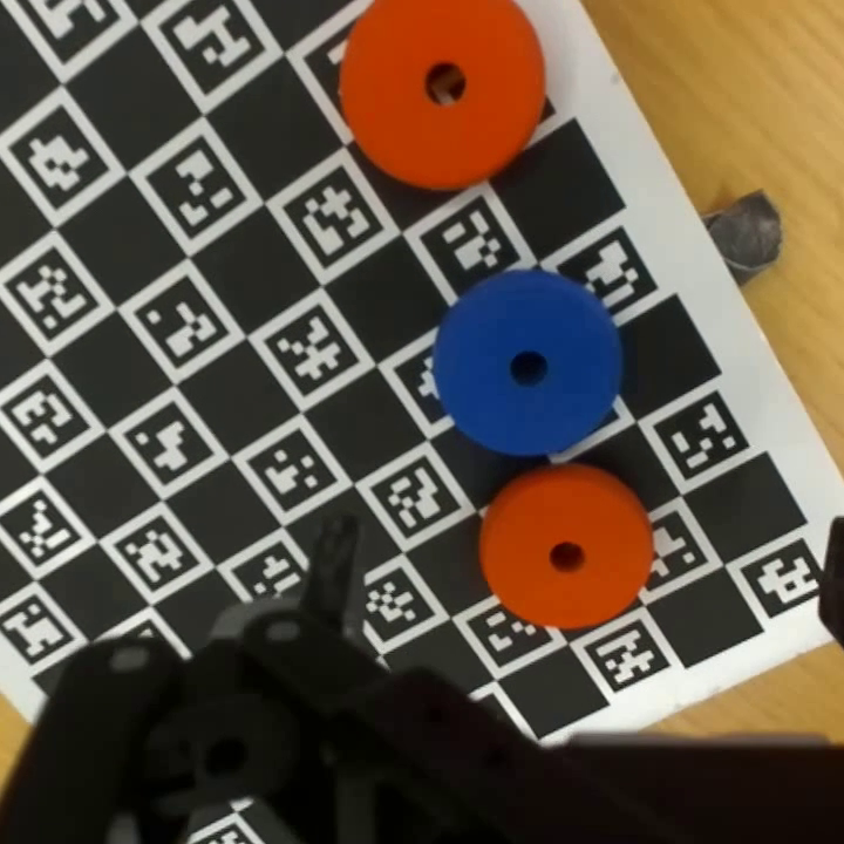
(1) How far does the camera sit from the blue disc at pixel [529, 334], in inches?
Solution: About 7 inches
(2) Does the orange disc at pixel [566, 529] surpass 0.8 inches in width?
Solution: Yep
